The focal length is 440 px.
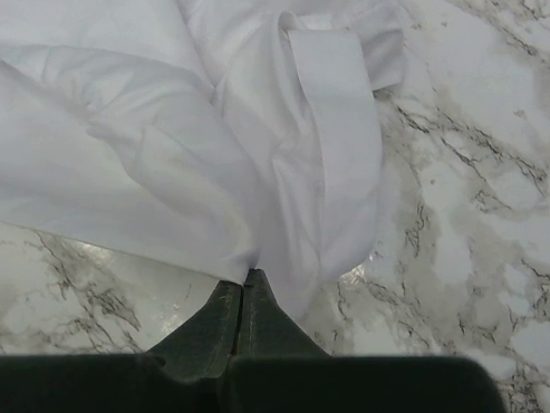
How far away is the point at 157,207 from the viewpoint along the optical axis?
253mm

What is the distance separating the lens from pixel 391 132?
1.117 feet

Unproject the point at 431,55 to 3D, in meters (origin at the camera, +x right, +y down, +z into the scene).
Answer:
(0.120, -0.116, 0.341)

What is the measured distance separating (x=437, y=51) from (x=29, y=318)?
0.38 metres

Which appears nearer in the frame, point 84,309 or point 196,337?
point 196,337

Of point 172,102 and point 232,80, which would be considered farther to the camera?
point 232,80

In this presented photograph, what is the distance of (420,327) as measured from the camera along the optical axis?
1.111 feet

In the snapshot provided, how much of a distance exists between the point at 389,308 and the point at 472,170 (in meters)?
0.12

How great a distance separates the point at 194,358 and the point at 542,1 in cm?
39.2

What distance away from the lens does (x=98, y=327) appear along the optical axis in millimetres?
335

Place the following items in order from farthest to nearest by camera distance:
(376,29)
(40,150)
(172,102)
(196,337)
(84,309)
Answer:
(84,309) > (376,29) > (40,150) > (172,102) > (196,337)

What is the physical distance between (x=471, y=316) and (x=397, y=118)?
16.3 cm

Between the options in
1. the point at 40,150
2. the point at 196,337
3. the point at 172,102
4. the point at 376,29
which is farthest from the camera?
the point at 376,29

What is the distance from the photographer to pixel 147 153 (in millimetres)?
246

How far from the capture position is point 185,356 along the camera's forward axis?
0.251 feet

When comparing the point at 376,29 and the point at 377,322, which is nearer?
the point at 376,29

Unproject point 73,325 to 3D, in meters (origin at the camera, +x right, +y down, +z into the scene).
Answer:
(-0.158, 0.093, 0.334)

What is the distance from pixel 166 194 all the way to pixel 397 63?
0.20m

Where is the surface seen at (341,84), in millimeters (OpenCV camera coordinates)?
(42, -77, 279)

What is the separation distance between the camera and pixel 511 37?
34.3 cm

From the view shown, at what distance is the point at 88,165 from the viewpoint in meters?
0.27

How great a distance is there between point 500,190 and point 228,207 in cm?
23.1

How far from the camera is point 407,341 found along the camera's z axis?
0.34m
